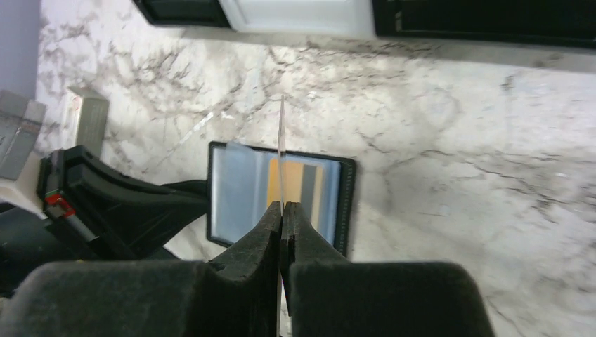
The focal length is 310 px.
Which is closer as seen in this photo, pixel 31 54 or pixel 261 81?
pixel 261 81

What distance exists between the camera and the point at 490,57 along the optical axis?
0.181 metres

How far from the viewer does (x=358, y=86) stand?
0.740 feet

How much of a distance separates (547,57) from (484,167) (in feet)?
0.223

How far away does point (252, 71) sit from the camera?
27.8 cm

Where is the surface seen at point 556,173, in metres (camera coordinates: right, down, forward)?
(0.143, 0.002, 0.168)

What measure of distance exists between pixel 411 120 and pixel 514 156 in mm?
64

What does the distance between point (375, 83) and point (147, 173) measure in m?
0.297

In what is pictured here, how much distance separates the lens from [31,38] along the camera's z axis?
543mm

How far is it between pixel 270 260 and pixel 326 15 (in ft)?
0.554

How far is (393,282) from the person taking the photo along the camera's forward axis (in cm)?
3.2

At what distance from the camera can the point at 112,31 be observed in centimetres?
40.0

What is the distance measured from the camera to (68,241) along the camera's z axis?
217 mm

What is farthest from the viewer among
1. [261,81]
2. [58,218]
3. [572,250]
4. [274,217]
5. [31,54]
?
[31,54]

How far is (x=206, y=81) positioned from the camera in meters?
0.310

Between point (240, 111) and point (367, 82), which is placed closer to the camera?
point (367, 82)

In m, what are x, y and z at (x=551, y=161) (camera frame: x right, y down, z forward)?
(0.141, -0.005, 0.168)

